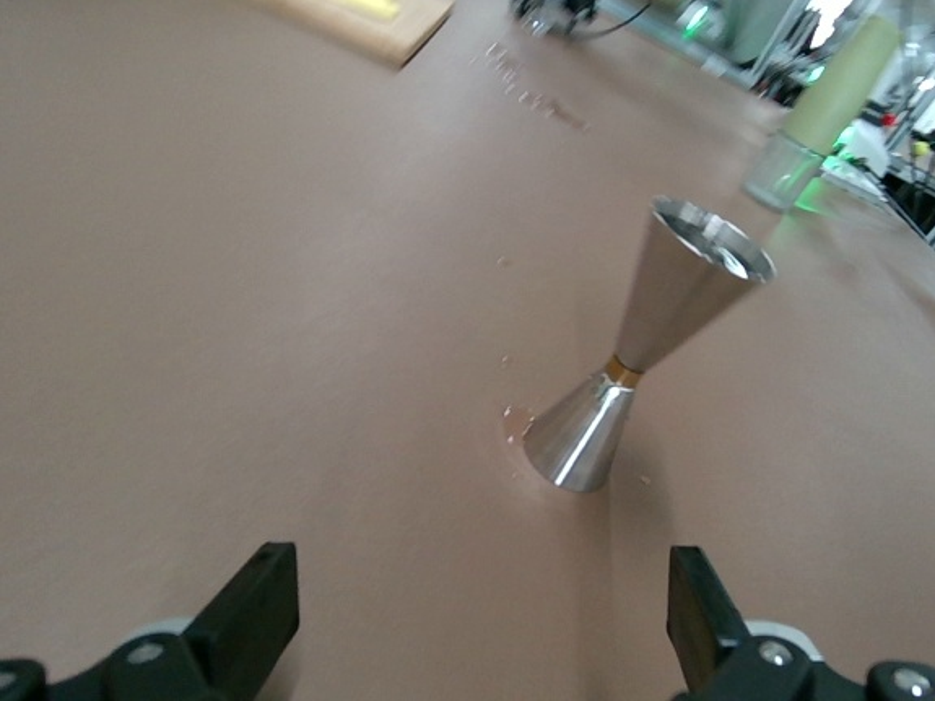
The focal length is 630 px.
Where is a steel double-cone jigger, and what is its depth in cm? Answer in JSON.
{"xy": [643, 352], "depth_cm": 23.7}
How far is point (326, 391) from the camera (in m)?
0.24
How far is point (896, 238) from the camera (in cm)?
101.6
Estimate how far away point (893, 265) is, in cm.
84.9
